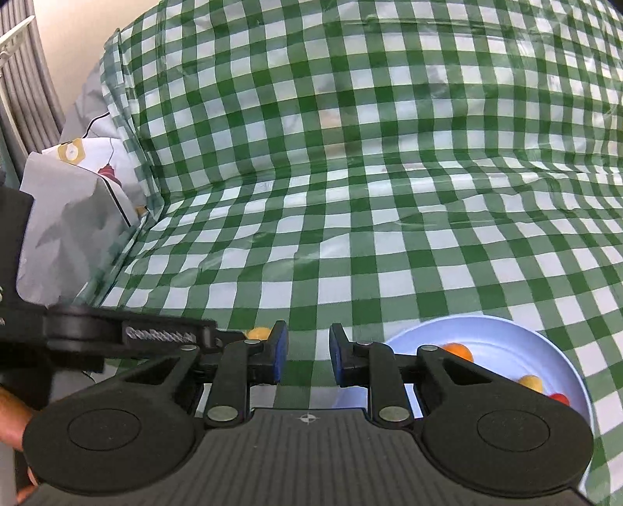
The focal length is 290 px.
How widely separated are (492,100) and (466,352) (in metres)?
0.43

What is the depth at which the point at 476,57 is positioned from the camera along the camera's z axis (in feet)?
1.08

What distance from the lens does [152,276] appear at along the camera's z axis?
0.36 m

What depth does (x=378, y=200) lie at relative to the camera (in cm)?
38.2

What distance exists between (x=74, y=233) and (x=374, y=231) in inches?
16.76

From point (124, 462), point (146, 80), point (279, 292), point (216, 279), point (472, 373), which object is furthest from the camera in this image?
point (146, 80)

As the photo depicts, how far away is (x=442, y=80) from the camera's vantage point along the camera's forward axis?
36.5 centimetres

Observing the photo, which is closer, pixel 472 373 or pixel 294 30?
pixel 472 373

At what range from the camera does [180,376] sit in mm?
72

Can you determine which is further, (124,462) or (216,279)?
(216,279)

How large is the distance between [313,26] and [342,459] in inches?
19.58

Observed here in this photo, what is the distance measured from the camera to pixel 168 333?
12.6 centimetres

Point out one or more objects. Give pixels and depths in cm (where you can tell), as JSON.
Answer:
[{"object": "glossy green-and-white checked plastic cloth", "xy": [389, 217], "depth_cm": 35.4}, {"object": "cream wall", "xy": [78, 23]}, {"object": "blue plate", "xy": [486, 331], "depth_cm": 19.6}]

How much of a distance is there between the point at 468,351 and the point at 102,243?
502 millimetres

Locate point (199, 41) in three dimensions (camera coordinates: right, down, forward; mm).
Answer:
(-191, -380, 371)

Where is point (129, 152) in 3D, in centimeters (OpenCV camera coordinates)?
(-32.6, -19.6, 42.7)

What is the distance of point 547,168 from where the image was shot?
1.184 feet

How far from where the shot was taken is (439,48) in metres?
0.34
